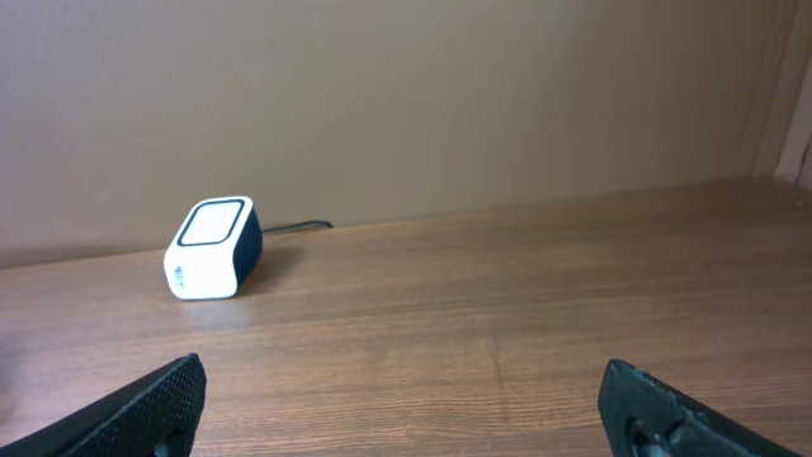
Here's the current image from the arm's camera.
### Can I get the width of the white barcode scanner? Use inches. Reply in plain English.
Somewhere near 4.3 inches.

### Tell me the distance between the camera and the white barcode scanner. Use inches. Reply in plain English.
18.9 inches.

